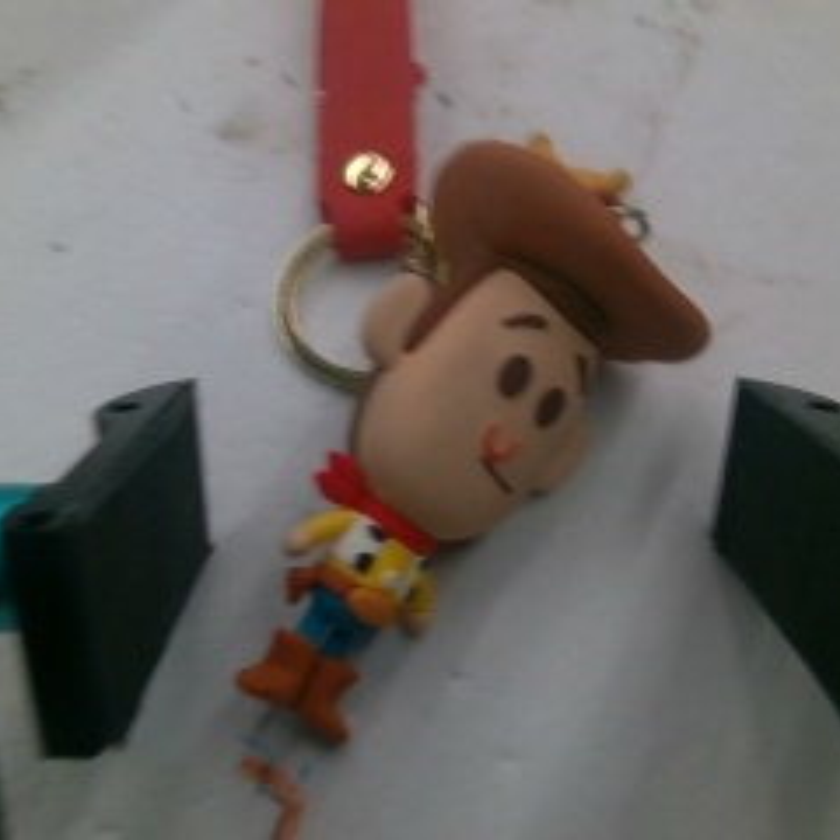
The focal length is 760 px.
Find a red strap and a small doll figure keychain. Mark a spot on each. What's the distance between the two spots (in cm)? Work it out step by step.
Red strap: pixel (365, 68), depth ≈ 13.4 cm
Small doll figure keychain: pixel (551, 302), depth ≈ 9.5 cm
Gap in the image plane ≈ 5.4 cm
Depth gap = 13.4 − 9.5 = 3.9 cm
Straight-line distance = √(gap in the image plane² + depth gap²) = √(5.4² + 3.9²) = 6.7 cm
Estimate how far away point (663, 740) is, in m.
0.092
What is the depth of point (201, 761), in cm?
9.1
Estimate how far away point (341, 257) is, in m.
0.126
